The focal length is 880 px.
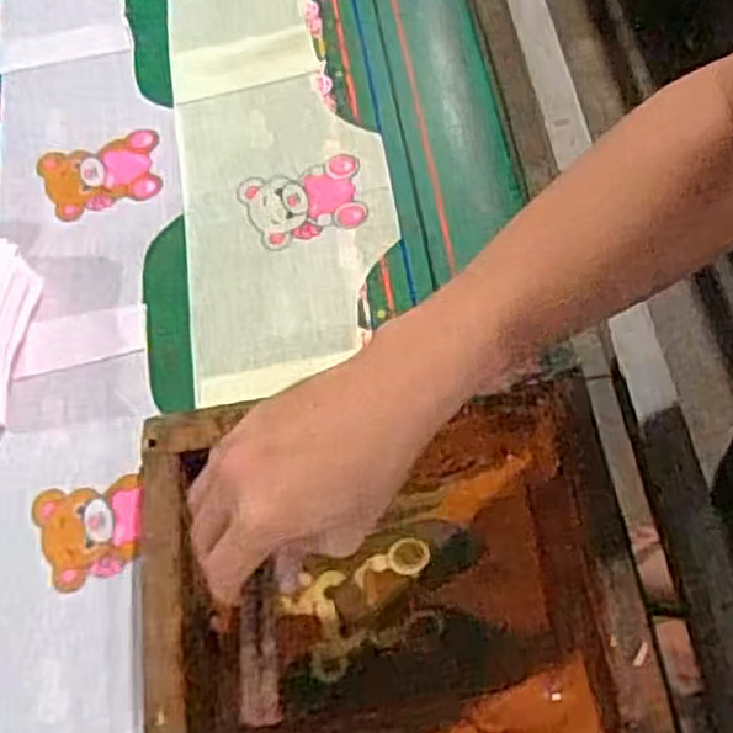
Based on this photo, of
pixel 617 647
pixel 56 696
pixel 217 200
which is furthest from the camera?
pixel 217 200

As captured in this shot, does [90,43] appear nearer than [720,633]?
No

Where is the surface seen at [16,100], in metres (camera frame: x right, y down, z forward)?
(-0.267, -0.209, 0.692)

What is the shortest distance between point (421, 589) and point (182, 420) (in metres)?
0.172

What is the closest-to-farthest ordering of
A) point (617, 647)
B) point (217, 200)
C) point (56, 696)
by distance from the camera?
point (617, 647) → point (56, 696) → point (217, 200)

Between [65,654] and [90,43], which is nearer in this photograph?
[65,654]

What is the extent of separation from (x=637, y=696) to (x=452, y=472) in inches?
6.32

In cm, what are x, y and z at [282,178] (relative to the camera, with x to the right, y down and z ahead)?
(-5.9, -13.9, 63.9)

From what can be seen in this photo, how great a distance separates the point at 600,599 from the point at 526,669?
0.062 meters

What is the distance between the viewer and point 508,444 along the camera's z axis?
0.551 metres

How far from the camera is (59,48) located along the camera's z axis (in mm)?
696

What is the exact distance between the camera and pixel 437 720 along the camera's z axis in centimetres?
52.7

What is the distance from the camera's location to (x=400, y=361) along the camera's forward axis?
42.6 cm

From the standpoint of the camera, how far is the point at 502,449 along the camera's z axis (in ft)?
1.819

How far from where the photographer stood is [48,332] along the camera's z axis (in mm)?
628

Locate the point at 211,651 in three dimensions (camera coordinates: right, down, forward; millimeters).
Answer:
(-82, 152, 544)

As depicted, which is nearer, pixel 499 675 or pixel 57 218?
pixel 499 675

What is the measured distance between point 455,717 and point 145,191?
1.313ft

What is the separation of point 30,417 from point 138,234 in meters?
0.136

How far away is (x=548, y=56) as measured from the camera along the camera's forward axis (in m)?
0.658

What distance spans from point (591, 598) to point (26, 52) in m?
0.575

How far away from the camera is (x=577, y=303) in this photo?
0.417m

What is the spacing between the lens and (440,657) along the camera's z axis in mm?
537
